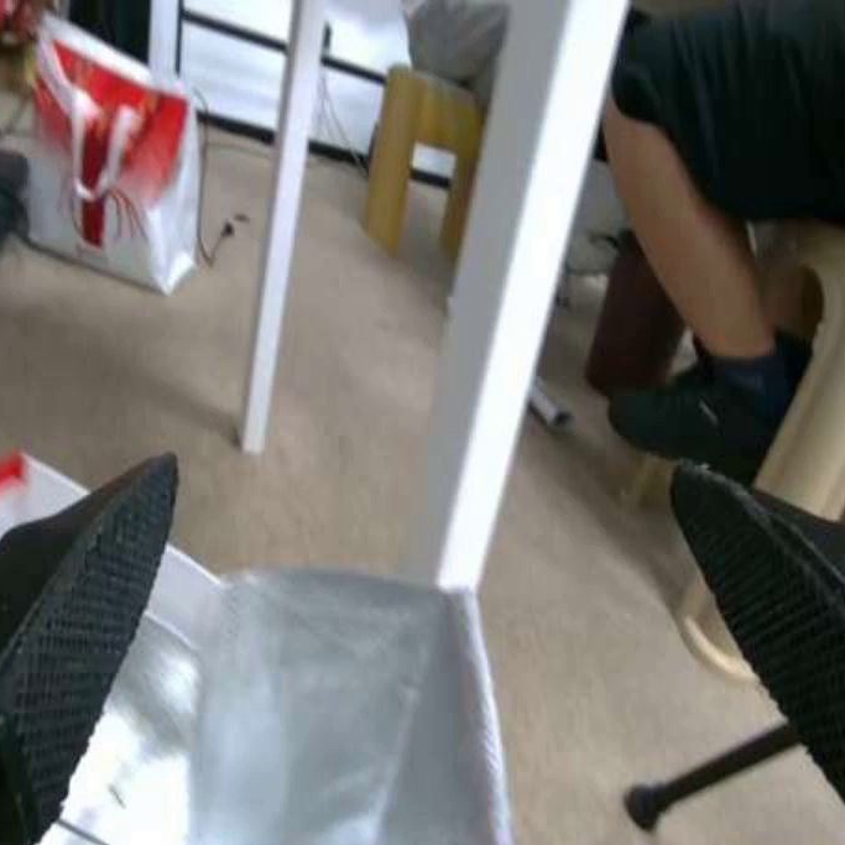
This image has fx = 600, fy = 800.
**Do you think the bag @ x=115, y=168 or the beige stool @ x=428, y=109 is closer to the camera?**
The bag.

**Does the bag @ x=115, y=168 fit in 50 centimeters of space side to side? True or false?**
True.

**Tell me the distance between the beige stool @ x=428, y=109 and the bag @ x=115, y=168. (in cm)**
Approx. 102.2 centimeters.

